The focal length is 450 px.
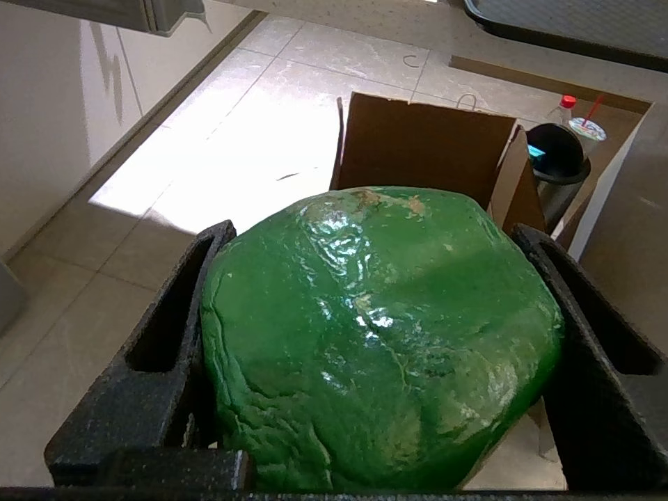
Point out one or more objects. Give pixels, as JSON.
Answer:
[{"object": "open cardboard box", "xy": [426, 147]}, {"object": "pale tiled floor", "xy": [224, 147]}]

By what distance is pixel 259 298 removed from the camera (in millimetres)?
81

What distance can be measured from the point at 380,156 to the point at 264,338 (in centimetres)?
98.7

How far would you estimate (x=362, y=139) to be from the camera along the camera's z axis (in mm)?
1003

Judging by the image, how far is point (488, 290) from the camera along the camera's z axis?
0.274 ft

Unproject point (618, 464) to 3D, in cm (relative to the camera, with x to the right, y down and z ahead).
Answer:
(4.5, 3.4, 7.0)

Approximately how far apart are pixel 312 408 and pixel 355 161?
1.000m

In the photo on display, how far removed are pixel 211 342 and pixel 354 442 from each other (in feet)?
0.098

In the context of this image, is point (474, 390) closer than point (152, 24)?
Yes

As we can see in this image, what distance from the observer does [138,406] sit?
0.225ft

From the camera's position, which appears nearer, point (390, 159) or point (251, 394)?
point (251, 394)

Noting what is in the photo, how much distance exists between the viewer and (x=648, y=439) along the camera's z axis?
63mm

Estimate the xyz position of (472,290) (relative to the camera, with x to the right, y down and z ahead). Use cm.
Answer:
(2.5, 0.7, 8.3)

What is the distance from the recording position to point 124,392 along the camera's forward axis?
0.071 metres

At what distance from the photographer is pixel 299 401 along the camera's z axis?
7.2 cm

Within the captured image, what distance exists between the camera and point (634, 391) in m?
0.070
